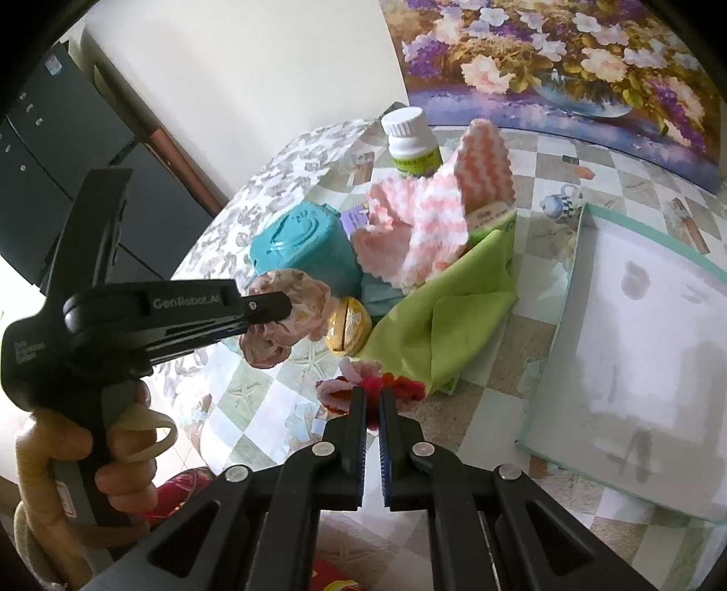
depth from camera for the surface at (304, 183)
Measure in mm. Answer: ~448 mm
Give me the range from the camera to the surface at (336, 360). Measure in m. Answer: ~0.248 m
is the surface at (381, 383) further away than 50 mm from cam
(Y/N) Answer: Y
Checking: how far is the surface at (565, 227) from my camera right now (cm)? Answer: ~22.1 cm
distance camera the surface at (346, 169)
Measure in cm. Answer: ~39.6 cm
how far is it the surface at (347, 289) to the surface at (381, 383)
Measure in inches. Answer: ~5.4 in
